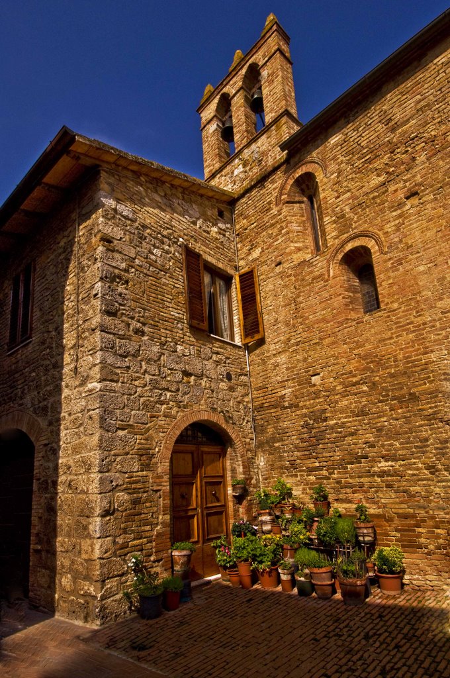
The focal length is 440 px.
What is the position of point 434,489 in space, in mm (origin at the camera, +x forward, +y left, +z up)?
(5969, -2841, -2042)

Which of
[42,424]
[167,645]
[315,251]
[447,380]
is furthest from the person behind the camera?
[315,251]

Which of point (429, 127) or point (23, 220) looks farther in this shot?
point (23, 220)

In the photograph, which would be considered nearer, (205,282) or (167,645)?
(167,645)

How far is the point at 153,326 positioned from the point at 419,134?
5300mm

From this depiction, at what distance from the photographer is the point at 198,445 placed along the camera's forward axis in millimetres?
7746

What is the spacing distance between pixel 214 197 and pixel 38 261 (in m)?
3.99

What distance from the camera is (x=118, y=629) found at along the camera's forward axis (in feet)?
17.3

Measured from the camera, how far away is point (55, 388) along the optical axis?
708cm

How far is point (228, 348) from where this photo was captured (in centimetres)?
881

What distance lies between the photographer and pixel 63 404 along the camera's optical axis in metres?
6.77

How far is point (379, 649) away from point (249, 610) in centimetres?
189

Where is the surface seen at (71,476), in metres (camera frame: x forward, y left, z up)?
(6.25, 2.18, -1.95)

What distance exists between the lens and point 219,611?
571 centimetres

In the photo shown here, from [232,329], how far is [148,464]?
3853mm

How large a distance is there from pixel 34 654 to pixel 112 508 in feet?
5.47

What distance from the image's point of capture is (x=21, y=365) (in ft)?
27.2

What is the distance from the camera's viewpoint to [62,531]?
6.20 metres

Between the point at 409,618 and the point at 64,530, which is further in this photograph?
the point at 64,530

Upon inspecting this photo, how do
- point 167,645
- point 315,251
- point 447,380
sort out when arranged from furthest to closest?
point 315,251, point 447,380, point 167,645

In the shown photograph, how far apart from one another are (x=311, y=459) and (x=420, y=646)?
3418 millimetres

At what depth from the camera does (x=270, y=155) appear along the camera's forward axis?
32.6 ft

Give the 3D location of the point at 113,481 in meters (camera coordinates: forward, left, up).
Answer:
(5.89, 1.49, -1.90)
